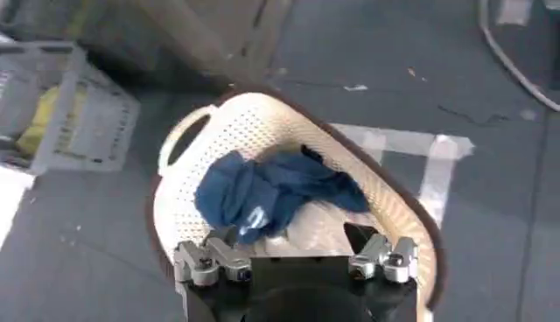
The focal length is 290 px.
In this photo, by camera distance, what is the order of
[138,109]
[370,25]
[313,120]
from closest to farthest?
[313,120] → [370,25] → [138,109]

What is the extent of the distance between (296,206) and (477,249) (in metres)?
0.26

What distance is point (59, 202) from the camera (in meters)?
0.82

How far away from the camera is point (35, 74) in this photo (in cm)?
84.8

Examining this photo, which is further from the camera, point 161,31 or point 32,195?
point 32,195

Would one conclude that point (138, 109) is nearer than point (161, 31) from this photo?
No

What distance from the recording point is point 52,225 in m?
0.81

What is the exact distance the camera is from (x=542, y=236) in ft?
1.19

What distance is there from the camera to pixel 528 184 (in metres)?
0.38

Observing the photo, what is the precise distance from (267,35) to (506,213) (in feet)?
1.70

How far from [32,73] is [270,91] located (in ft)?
2.88

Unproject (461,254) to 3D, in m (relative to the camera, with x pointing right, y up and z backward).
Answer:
(0.247, -0.122, -0.392)

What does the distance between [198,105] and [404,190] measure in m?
0.54

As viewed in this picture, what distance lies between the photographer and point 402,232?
0.36 metres

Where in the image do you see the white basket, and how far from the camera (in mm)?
(218,131), 438 mm

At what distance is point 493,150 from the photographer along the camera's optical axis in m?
0.41

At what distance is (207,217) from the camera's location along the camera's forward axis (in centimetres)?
46.6

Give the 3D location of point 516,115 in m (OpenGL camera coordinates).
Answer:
(0.336, 0.071, -0.408)
